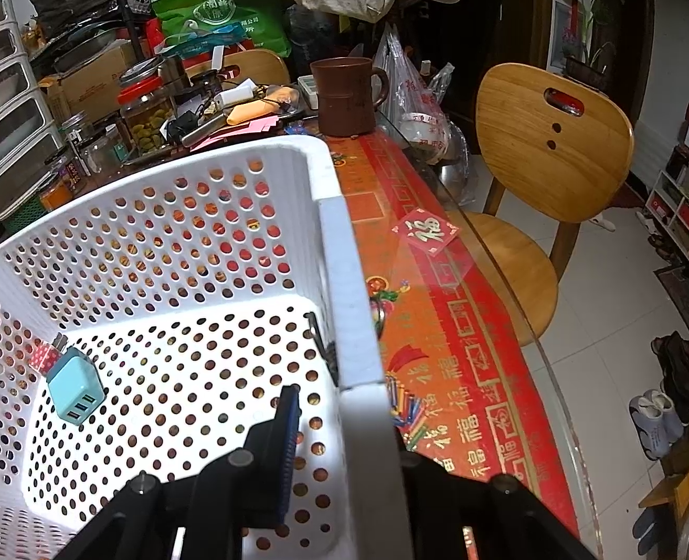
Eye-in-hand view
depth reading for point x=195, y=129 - 18.0 inches
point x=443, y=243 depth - 11.4 inches
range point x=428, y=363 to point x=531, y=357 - 3.3 inches
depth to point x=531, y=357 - 8.2 inches
